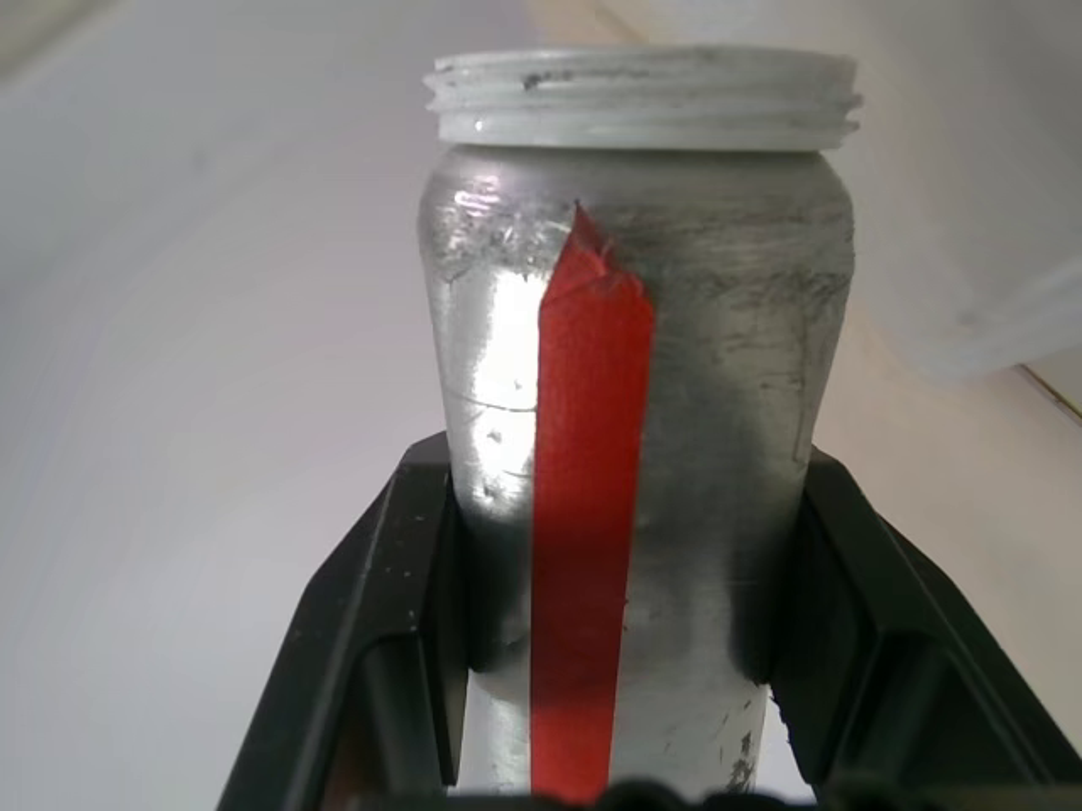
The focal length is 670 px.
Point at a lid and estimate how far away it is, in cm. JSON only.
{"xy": [700, 97], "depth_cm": 5.5}
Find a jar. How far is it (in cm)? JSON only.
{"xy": [685, 147], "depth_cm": 5.6}
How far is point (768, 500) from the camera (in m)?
0.068
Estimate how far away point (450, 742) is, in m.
0.069
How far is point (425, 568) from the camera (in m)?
0.064
